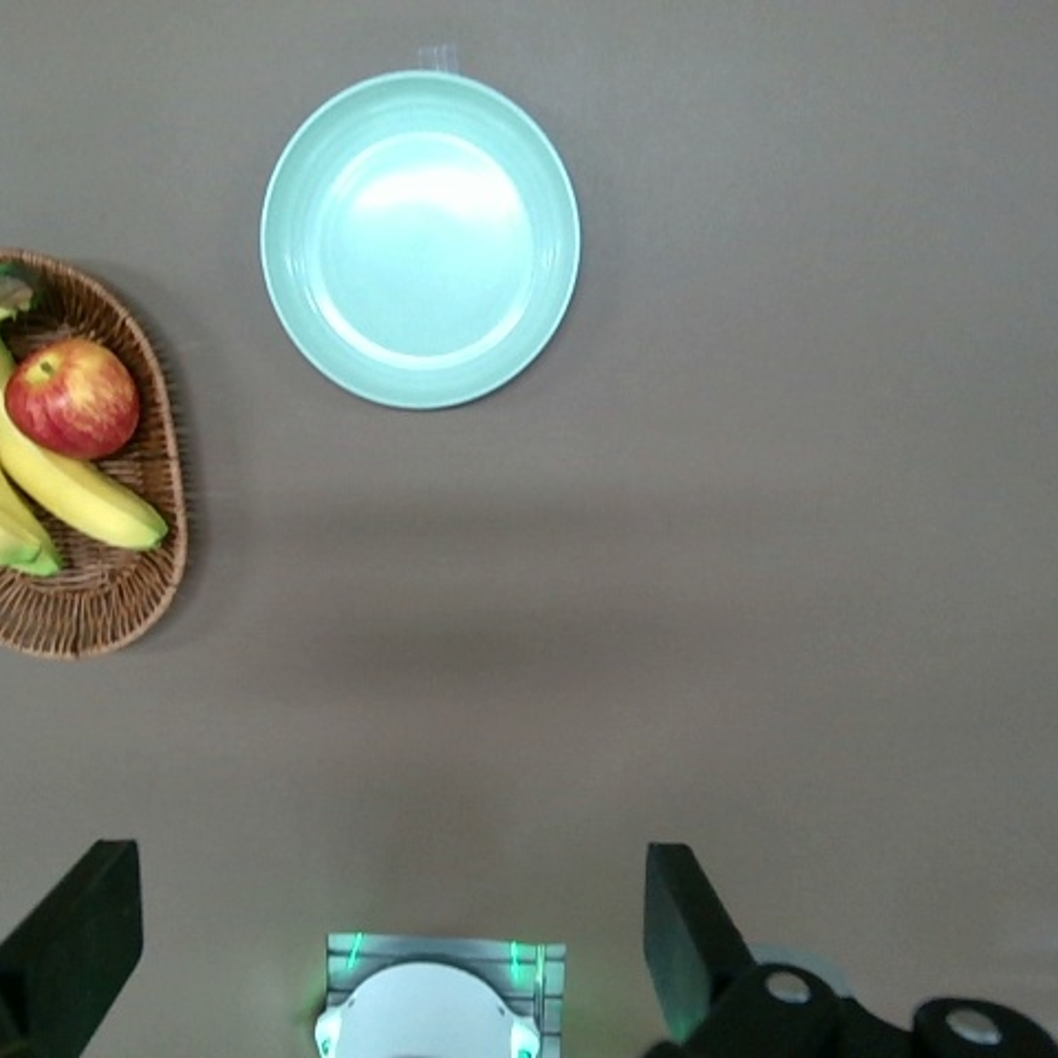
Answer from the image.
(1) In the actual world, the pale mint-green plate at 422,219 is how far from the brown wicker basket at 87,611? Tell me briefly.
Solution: About 360 millimeters, straight-line.
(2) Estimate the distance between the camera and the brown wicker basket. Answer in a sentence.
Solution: It's 614 millimeters away.
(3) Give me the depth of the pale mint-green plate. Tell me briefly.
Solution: Around 538 millimeters.
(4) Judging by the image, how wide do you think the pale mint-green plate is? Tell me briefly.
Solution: 195 millimeters, roughly.
